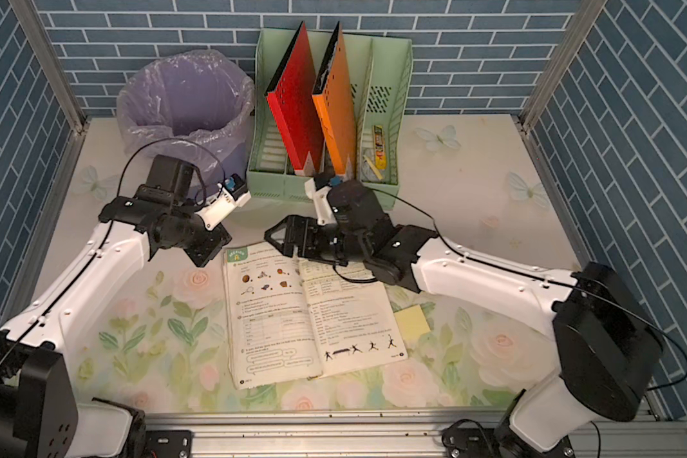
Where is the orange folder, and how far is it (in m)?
(333, 98), 0.890 m
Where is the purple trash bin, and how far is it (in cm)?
(196, 104), 101.3 cm
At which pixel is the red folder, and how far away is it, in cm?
(294, 98), 87.3 cm
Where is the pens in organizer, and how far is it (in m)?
(378, 132), 1.190 m
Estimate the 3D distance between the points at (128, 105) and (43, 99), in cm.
35.5
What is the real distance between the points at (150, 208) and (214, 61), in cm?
43.5
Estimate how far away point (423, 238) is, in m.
0.63
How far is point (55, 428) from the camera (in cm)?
43.0
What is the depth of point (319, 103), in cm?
85.4
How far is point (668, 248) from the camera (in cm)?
82.3
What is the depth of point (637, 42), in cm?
89.9
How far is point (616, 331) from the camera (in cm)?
48.8
